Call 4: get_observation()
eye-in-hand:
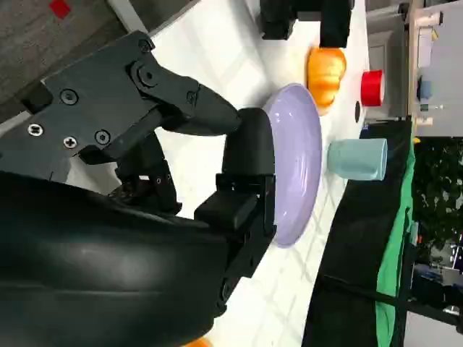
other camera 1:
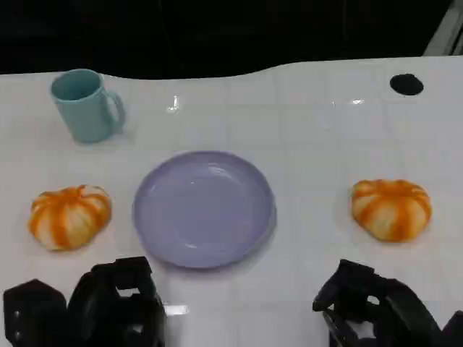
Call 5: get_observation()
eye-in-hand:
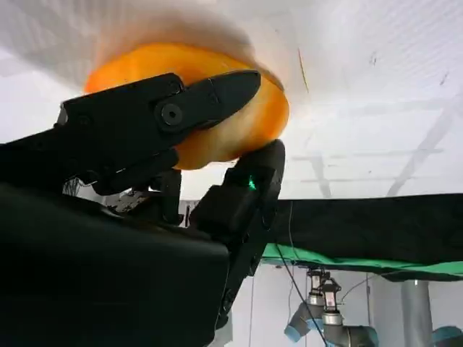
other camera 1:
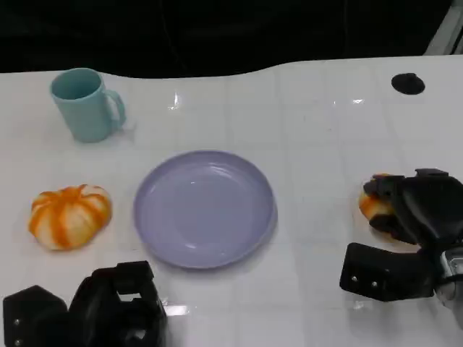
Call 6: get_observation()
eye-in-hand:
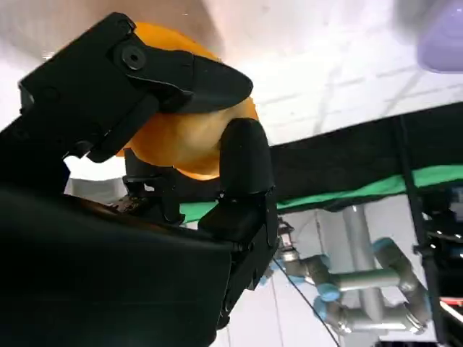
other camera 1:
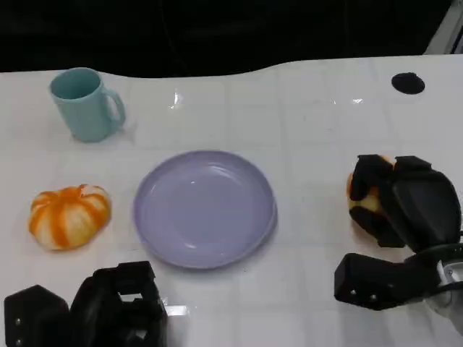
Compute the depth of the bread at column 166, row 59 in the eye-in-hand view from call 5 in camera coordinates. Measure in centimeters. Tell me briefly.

12.2 cm, roughly.

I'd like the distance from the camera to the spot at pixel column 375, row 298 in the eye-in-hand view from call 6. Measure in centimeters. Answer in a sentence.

It's roughly 141.6 cm from the lens.

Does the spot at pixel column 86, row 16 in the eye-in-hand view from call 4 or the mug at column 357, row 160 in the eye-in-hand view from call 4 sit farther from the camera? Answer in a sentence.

The more distant is the spot at pixel column 86, row 16 in the eye-in-hand view from call 4.

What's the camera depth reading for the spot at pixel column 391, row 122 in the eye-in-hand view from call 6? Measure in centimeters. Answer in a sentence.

I'd say 70.9 cm.

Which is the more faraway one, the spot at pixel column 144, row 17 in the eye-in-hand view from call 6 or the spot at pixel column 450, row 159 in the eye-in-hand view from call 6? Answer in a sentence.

That's the spot at pixel column 450, row 159 in the eye-in-hand view from call 6.

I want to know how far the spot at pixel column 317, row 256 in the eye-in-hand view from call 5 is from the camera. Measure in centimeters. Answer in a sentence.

I'd say 75.7 cm.

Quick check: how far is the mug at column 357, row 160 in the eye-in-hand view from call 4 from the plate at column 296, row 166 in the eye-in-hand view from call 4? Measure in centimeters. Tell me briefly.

Just about 17.4 cm.

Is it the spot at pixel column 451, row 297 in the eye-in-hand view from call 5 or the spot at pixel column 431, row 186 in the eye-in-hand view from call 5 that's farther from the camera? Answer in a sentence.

The spot at pixel column 451, row 297 in the eye-in-hand view from call 5 is the more distant one.

